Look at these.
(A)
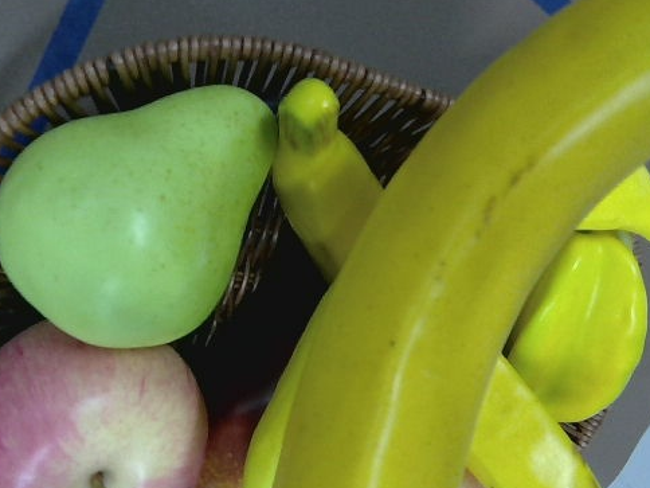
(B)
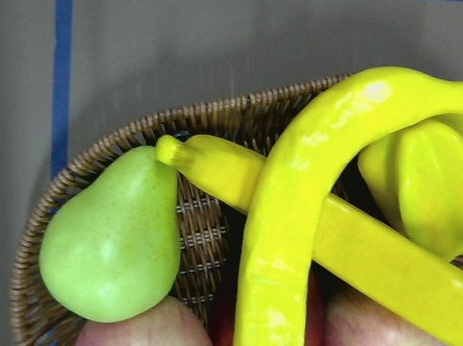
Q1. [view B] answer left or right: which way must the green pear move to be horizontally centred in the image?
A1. right

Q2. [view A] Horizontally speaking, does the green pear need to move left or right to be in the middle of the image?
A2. right

